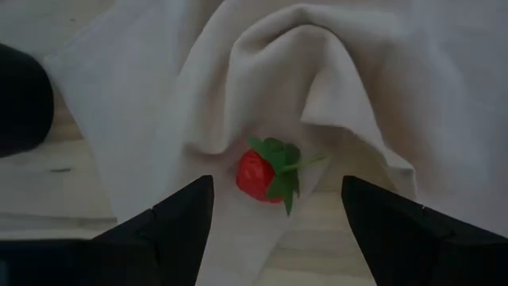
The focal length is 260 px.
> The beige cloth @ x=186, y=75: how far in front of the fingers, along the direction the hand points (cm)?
3.6 centimeters
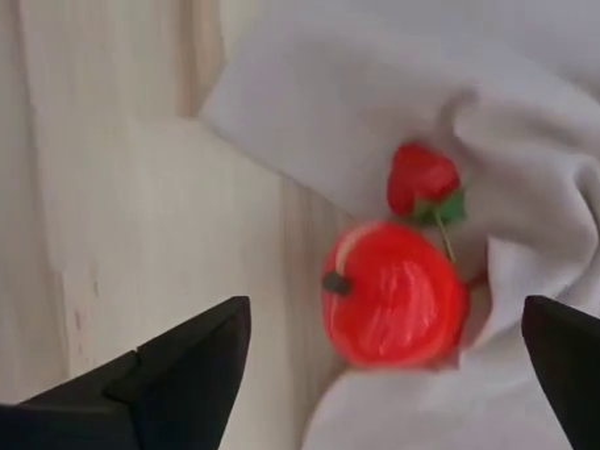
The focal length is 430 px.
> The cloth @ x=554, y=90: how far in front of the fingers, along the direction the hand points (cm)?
8.6 centimeters
